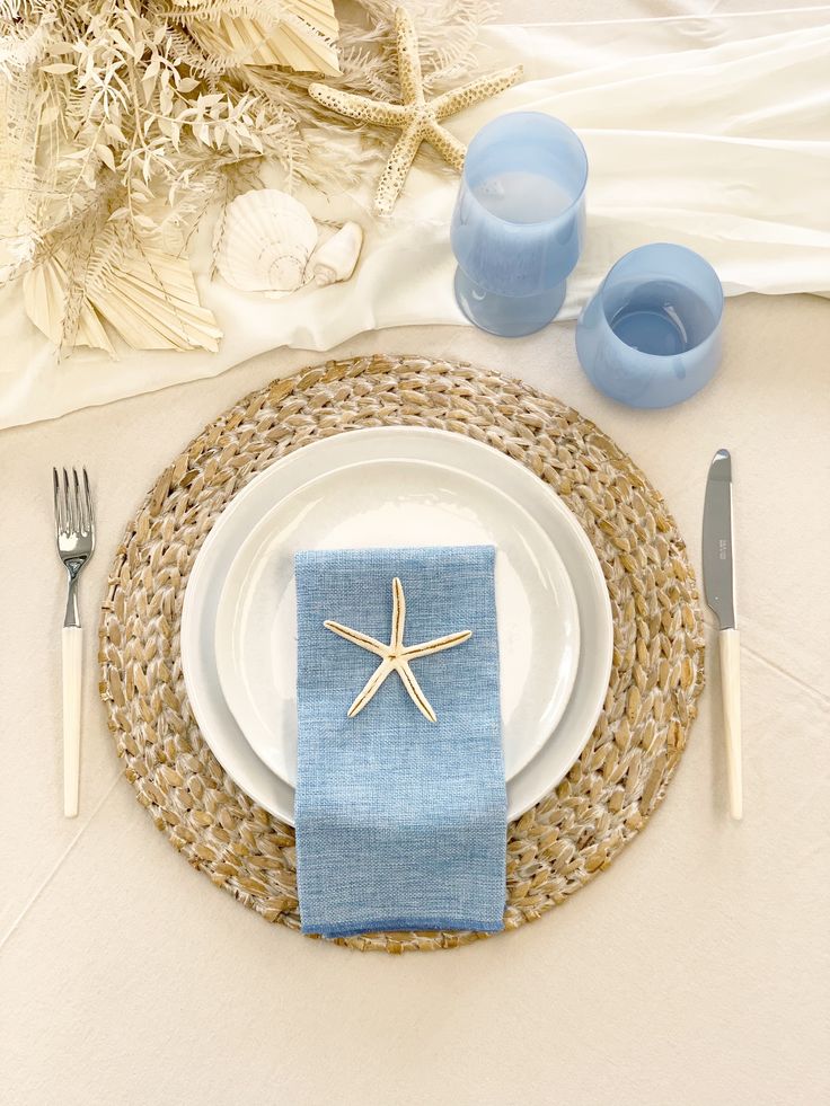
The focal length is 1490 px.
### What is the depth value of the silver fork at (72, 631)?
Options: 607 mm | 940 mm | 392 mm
940 mm

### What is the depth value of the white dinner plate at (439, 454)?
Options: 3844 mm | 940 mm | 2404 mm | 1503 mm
940 mm

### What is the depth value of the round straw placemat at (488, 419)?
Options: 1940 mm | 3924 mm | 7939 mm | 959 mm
959 mm

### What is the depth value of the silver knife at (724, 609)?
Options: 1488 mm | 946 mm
946 mm

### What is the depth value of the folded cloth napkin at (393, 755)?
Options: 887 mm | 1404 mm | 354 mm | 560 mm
887 mm

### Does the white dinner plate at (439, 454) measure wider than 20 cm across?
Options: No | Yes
Yes

